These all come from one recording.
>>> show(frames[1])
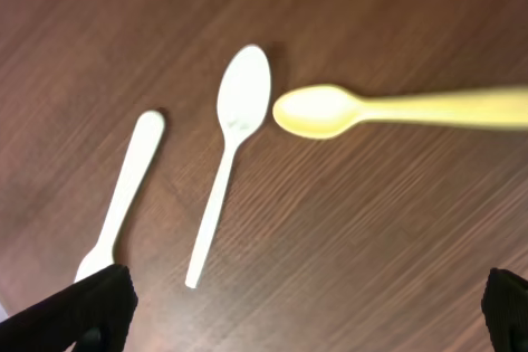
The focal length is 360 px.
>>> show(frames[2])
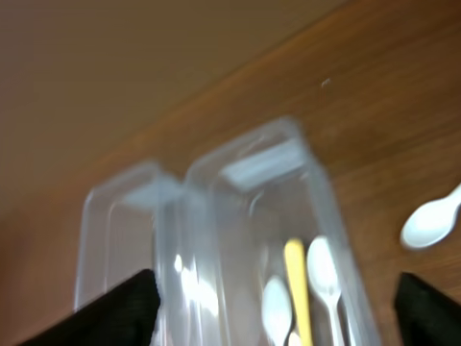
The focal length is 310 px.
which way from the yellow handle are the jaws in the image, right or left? left
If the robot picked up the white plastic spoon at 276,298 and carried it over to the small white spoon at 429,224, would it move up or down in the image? up
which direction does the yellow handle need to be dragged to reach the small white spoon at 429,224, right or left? right
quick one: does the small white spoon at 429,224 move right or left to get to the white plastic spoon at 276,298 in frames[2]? left
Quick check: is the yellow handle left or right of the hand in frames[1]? right
